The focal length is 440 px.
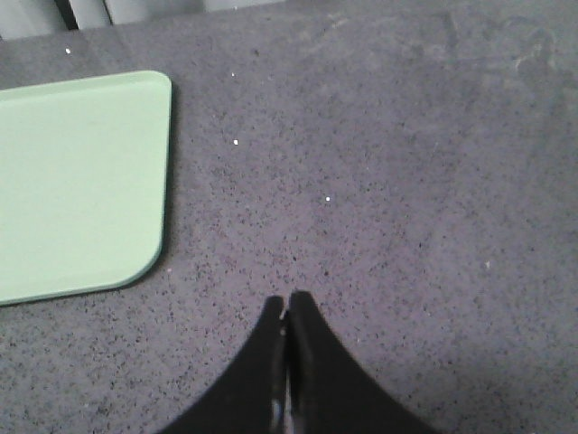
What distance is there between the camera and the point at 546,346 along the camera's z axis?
0.279m

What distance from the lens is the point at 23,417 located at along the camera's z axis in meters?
0.279

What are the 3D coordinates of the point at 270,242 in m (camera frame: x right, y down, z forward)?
(-0.012, 0.028, 0.344)

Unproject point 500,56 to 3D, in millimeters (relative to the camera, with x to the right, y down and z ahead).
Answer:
(222, -155, 464)

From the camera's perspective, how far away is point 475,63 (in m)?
0.461

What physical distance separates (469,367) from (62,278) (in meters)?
0.289

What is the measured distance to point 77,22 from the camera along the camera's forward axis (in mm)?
577

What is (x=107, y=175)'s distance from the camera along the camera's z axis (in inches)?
15.75

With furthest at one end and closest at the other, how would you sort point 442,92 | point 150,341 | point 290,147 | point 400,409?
1. point 442,92
2. point 290,147
3. point 150,341
4. point 400,409

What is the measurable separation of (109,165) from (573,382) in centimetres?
38.8

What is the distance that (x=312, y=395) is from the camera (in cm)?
7.1

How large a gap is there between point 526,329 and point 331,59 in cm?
33.1

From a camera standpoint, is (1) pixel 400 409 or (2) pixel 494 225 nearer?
(1) pixel 400 409

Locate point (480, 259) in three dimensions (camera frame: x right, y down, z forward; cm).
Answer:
(13.9, 3.8, 32.0)

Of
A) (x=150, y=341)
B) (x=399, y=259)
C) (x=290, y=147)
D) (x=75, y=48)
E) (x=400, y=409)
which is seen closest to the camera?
(x=400, y=409)

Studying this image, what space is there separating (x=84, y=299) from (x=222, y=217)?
118 mm

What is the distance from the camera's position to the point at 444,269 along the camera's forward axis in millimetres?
318

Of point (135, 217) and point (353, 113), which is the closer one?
point (135, 217)

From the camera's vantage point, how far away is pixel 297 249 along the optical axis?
339 millimetres

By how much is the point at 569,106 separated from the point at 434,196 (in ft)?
0.561

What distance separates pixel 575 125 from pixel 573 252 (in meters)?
0.140

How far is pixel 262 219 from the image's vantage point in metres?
0.359
